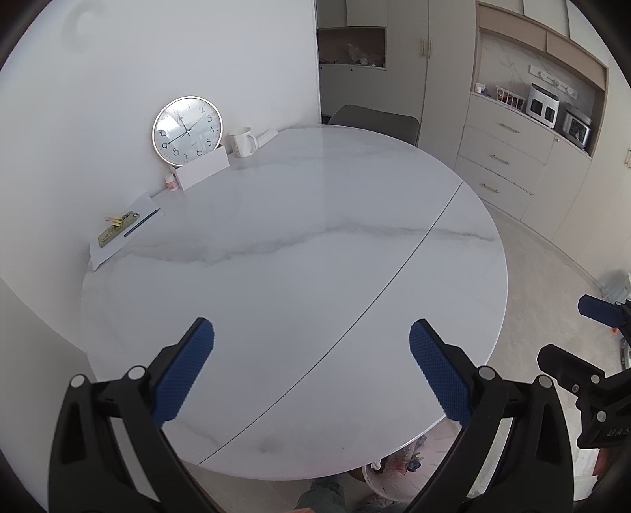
is the camera less than 20 in away from point column 294, row 118
True or false? -> False.
Please report the distance between the lens and point column 417, row 368. -> 12.8 in.
Camera-wise, point column 481, row 369 or point column 450, row 304, which is closer? -> Point column 481, row 369.
What depth would a depth sensor at the camera report for point column 353, row 85? -> 77.6 in.
Need depth of point column 470, row 373 from the camera. -> 2.5 in.
In this picture, how far from the camera is point column 512, row 195? -> 59.8 in.
